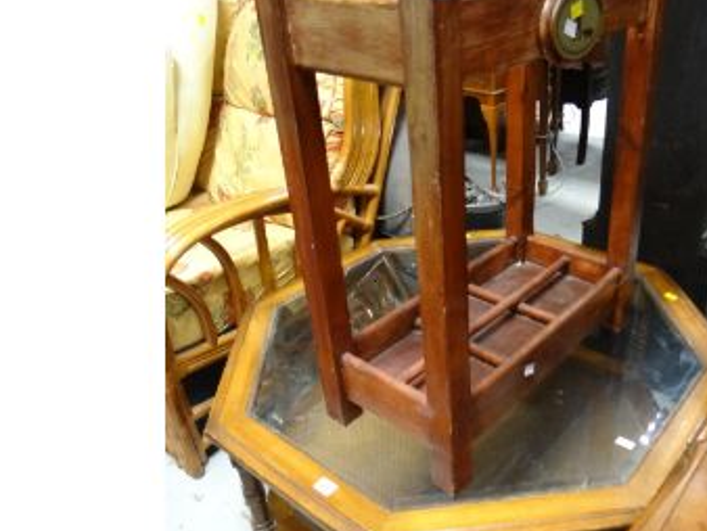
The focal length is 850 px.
Compute the depth of the floral patterned cushion at (x=254, y=120) in camera coordinates.
[A] 9.4 ft
[B] 3.9 ft
[C] 2.5 ft
[D] 6.0 ft
[D] 6.0 ft
Is the vertical wooden post at (x=438, y=189) at less than 4.8 ft from the camera?
[A] Yes
[B] No
[A] Yes
Please tell me whether pixel (x=517, y=180) or the cream cushion at (x=187, y=59) is farther from the camera.
[A] the cream cushion at (x=187, y=59)
[B] pixel (x=517, y=180)
[A] the cream cushion at (x=187, y=59)
nearer the camera? pixel (x=235, y=105) or pixel (x=682, y=231)
[A] pixel (x=235, y=105)
[B] pixel (x=682, y=231)
[B] pixel (x=682, y=231)
